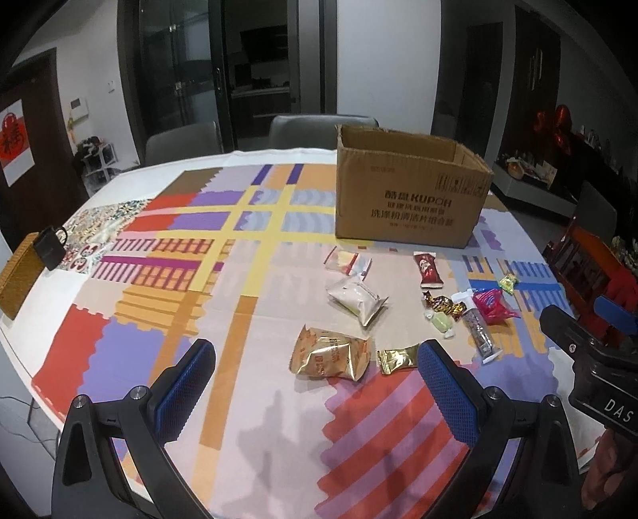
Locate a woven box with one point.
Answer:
(17, 279)

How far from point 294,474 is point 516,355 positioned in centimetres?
30.0

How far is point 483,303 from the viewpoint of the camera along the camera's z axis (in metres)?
0.27

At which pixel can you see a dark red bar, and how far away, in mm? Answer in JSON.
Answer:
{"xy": [428, 270], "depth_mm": 314}

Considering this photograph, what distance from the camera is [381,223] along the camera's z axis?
1.160ft

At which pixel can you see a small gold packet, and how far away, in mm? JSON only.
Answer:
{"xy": [398, 359], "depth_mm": 236}

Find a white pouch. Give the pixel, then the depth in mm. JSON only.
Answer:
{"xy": [359, 300], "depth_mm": 273}

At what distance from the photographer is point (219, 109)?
4.210 feet

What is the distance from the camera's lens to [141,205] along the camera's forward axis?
523 mm

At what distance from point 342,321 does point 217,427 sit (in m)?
0.18

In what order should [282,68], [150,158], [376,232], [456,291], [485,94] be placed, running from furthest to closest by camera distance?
[282,68] > [485,94] > [150,158] > [376,232] > [456,291]

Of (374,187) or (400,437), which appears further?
(374,187)

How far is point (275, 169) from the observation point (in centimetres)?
59.7

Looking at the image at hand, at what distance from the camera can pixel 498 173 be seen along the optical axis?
69.73 inches

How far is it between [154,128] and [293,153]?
158.3 centimetres

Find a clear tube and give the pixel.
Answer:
[476,327]

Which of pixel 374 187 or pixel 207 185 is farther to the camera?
pixel 207 185

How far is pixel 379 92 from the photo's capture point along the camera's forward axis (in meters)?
1.08

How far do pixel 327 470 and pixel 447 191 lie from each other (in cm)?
36.1

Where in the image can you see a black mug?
(50, 248)

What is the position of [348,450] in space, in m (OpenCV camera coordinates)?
(0.030, 0.164, 0.181)

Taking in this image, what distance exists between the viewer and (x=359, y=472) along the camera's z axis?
16.5 centimetres

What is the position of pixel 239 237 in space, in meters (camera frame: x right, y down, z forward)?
(-0.128, -0.058, 0.397)
